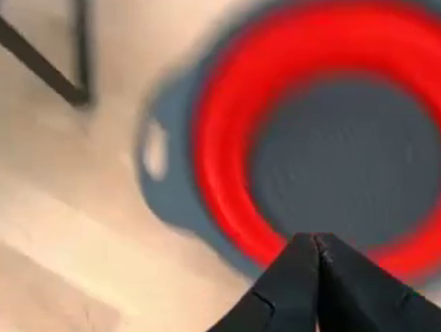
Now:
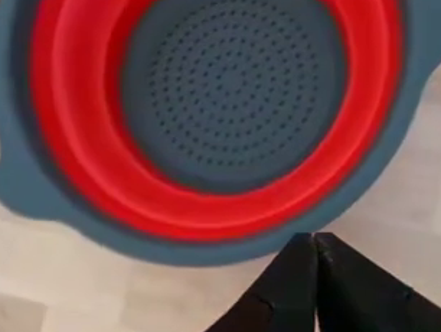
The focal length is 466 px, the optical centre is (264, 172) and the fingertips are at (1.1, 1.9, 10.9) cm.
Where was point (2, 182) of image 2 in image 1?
[156, 194]
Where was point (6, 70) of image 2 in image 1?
[184, 110]
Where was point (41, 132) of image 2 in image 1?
[196, 164]
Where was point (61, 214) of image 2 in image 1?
[198, 229]
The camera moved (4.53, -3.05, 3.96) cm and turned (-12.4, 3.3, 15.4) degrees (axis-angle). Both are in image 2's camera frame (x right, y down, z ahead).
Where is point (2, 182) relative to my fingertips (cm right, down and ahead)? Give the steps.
Same point in image 1: (156, 194)
Lens distortion: small
Without the rotation = (156, 194) rotated by (12.4, -3.3, -15.4) degrees = (123, 126)
Parallax in x = 123 - 2 = 121 px
Pixels from centre = 123 - 264 = -141 px
Depth = (focal length × move right - pixels from centre × move ahead) / parallax = (466 × 4.53 - (-141) × 3.96) / 121 = (2110.98 - (-558.36)) / 121 = 2669.34 / 121 = 22.1 cm
Right of the camera ≈ -12.6 cm
Down from the camera ≈ 0.5 cm
From the fingertips = (right, down, depth) - fingertips = (-12.6, 0.5, 22.1) - (1.1, 1.9, 10.9) = (-13.7, -1.4, 11.2) cm
Would closing now pinch that exact spot? no
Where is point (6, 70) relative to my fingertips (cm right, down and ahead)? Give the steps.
Same point in image 1: (184, 110)
Lens distortion: small
Without the rotation = (184, 110) rotated by (12.4, -3.3, -15.4) degrees = (123, 32)
Parallax in x = 123 - 6 = 117 px
Pixels from centre = 123 - 264 = -141 px
Depth = (focal length × move right - pixels from centre × move ahead) / parallax = (466 × 4.53 - (-141) × 3.96) / 117 = (2110.98 - (-558.36)) / 117 = 2669.34 / 117 = 22.8 cm
Right of the camera ≈ -12.8 cm
Down from the camera ≈ -5.0 cm
From the fingertips = (right, down, depth) - fingertips = (-12.8, -5.0, 22.8) - (1.1, 1.9, 10.9) = (-13.9, -6.9, 11.9) cm
Would closing now pinch that exact spot? no
